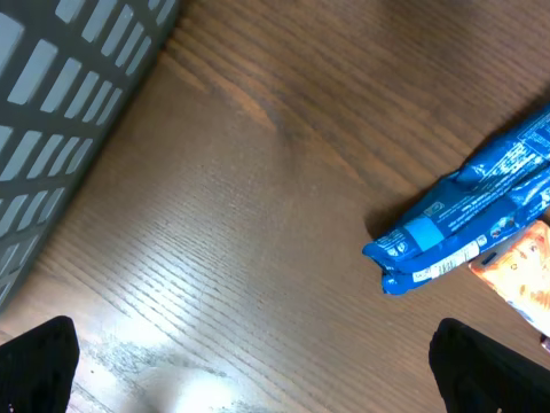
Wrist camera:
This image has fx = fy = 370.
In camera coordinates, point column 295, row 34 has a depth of 27.7 cm.
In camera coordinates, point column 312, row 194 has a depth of 28.5 cm.
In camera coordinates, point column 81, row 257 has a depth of 28.3 cm.
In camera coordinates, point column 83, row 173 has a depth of 25.8 cm.
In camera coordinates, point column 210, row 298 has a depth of 28.8 cm.
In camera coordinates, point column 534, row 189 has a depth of 26.4 cm.
